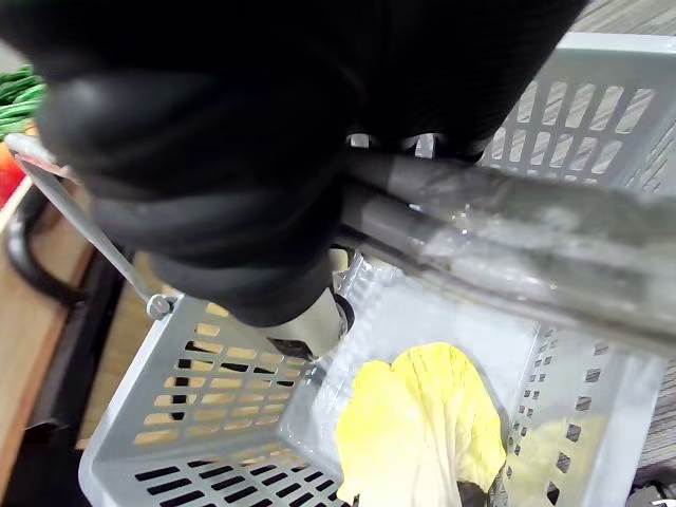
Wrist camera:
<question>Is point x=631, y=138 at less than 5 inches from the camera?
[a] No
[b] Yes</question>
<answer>[a] No</answer>
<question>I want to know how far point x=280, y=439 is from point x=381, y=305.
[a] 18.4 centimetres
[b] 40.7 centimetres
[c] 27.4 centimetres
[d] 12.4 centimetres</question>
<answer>[a] 18.4 centimetres</answer>
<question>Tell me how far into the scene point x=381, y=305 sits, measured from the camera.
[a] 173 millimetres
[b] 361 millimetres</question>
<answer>[b] 361 millimetres</answer>
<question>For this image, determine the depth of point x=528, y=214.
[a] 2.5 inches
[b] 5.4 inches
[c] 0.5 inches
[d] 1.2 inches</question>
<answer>[a] 2.5 inches</answer>
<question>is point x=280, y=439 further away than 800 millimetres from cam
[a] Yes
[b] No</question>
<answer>[b] No</answer>
